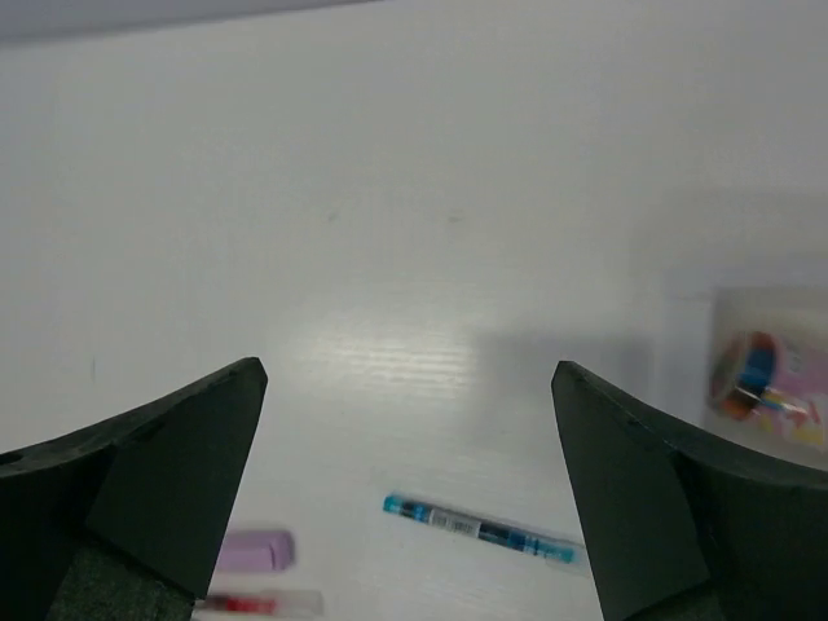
How far in the gripper's pointing direction does the tray at x=675, y=339 lie beyond the fingertips?
[1] 1 inch [2] 3 inches [3] 6 inches [4] 2 inches
Answer: [2] 3 inches
Question for the scene: gripper goes 2.8 inches ahead in its facing direction — is the stubby tube at x=753, y=375 still beyond it?
[1] Yes [2] No
Answer: [2] No
If you want to line up with the tray at x=675, y=339, is it a left or a right move?
[1] left [2] right
Answer: [2] right
How far should the hand move laterally to line up with the stubby tube at x=753, y=375?
[1] right: 6 inches [2] left: 6 inches
Answer: [1] right: 6 inches
